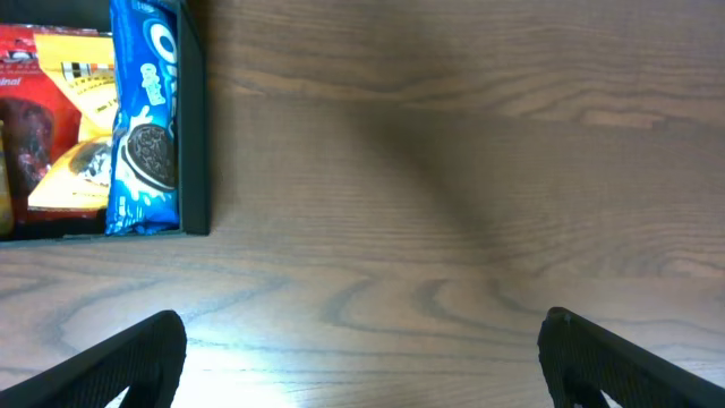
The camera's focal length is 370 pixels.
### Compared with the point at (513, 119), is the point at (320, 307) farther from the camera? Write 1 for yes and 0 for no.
0

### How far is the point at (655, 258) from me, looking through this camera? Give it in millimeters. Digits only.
427

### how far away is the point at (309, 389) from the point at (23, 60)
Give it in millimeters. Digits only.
361

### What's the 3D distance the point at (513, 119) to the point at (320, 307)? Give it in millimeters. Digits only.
295

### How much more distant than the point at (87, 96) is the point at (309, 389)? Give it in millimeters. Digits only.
52

